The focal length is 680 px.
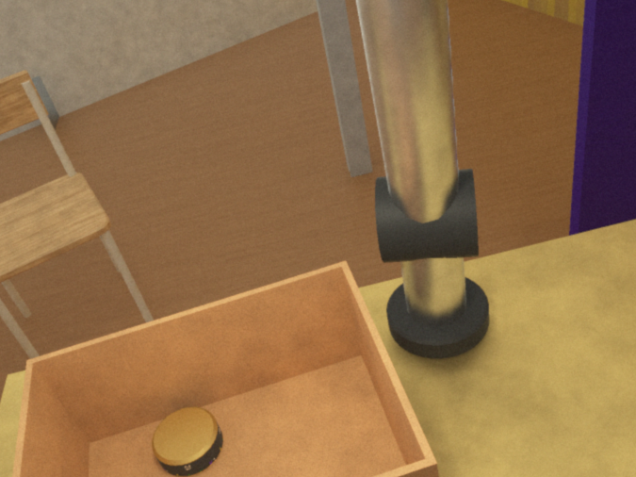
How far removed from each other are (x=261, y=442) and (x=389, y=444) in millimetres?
163

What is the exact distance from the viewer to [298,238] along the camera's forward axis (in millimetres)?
2628

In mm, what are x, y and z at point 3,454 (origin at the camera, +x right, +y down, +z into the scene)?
(-429, 295, 920)

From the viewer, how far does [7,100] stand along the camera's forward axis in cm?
217.7

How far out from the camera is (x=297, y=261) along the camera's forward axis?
8.284ft

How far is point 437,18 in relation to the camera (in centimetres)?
60.6

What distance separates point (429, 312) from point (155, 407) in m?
0.383

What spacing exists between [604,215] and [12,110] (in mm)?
1880

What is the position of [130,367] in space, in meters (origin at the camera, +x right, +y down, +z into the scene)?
(-0.233, 0.160, 0.841)

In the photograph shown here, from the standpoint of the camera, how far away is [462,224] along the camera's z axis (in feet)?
2.554

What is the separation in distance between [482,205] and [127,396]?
1.940 m

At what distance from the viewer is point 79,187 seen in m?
2.326

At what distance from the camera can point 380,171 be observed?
2877 millimetres

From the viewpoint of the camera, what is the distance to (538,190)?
257.8cm

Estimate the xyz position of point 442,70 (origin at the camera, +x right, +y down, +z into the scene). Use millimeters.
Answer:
(119, -160, 647)

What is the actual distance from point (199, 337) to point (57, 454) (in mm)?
210

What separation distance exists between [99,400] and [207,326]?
0.576 feet

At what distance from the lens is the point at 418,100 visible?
25.94 inches
